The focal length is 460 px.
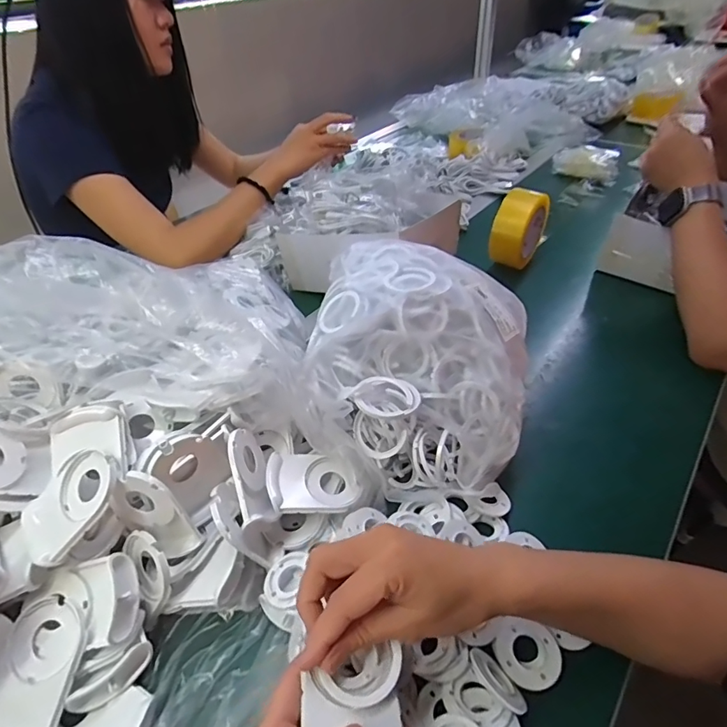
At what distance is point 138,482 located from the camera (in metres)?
0.333

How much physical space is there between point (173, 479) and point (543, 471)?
0.349 metres

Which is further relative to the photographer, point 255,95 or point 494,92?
point 255,95

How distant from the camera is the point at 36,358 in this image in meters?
0.440

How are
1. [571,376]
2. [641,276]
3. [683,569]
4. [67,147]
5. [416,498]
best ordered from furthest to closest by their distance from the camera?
[67,147] → [641,276] → [571,376] → [416,498] → [683,569]

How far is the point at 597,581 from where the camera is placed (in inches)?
11.60

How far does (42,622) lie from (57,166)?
2.179 ft

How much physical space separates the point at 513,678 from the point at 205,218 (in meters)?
0.725

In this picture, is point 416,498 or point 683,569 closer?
point 683,569

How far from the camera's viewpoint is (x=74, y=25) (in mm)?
678

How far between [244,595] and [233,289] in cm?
33.2

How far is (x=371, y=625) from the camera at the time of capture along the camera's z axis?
27.0 cm

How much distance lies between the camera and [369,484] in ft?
1.327

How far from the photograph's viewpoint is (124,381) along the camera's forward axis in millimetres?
415

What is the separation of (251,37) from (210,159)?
1537mm

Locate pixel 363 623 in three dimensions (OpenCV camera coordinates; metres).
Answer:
(0.000, 0.154, 0.270)

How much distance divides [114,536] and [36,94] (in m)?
0.727

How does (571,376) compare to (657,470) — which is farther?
(571,376)

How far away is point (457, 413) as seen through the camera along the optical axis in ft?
1.397

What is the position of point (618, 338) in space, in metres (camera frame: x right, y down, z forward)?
(0.324, -0.031, 0.578)

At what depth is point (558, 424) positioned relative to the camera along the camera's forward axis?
499mm

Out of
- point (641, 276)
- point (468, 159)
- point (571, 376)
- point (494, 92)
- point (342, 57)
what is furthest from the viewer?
point (342, 57)

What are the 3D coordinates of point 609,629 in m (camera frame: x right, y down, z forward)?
(0.163, 0.176, 0.301)
